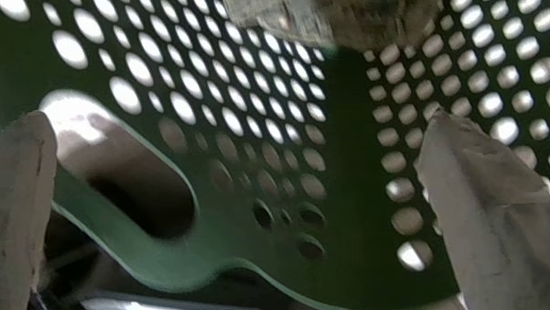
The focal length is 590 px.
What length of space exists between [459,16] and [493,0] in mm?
28

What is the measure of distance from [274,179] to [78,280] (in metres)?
0.203

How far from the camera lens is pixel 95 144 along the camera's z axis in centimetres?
60.1

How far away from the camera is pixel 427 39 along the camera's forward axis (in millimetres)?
515

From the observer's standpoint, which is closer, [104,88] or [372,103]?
[104,88]

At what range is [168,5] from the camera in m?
0.436

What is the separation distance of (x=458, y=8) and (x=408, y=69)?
0.062m

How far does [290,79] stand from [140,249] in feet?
0.799

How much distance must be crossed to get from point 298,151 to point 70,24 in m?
0.195

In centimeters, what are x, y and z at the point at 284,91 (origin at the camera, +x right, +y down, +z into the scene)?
(0.6, -5.1, 48.9)

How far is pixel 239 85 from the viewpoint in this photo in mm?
454

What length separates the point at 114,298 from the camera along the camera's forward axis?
49.2 centimetres

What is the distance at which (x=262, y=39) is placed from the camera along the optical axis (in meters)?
0.499

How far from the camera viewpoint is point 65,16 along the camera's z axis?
35.2 centimetres

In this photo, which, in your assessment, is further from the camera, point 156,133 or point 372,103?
point 372,103

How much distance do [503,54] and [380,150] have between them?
4.34 inches

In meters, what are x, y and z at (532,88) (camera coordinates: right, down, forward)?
(0.170, -0.044, 0.424)

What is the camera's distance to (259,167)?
427mm

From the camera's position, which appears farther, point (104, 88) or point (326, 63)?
point (326, 63)

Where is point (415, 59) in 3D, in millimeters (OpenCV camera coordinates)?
(115, -79, 515)

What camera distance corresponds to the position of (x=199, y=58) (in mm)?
436
